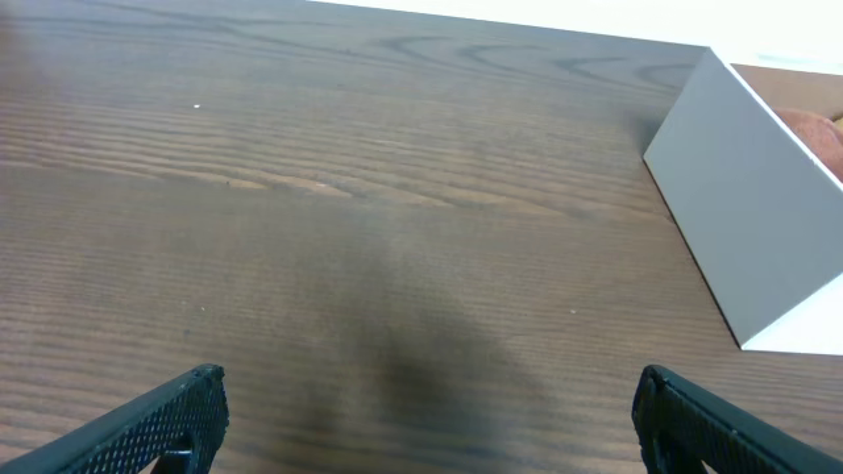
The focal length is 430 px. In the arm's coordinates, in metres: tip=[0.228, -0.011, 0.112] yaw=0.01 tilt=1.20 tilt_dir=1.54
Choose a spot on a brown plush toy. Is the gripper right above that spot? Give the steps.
Brown plush toy: pixel (814, 129)
Spot straight below the gripper: below the picture
Gap right in the picture ~ 0.237 m
Gap up in the picture ~ 0.181 m
Picture right, in the arm's axes = (cos(yaw), sin(yaw)) = (cos(0.01), sin(0.01)) = (1.000, 0.010)
Picture up, in the arm's axes = (-sin(yaw), cos(yaw)) = (-0.010, 1.000)
Move = gap right * picture right + gap up * picture up = 0.237 * (1.000, 0.010) + 0.181 * (-0.010, 1.000) = (0.235, 0.183) m
Goal = tip + move = (0.228, -0.011) + (0.235, 0.183) = (0.463, 0.172) m
Distance to move = sqrt(0.235**2 + 0.183**2) = 0.298 m
Lined up (within 0.02 m)? 0.298 >= 0.02, so no
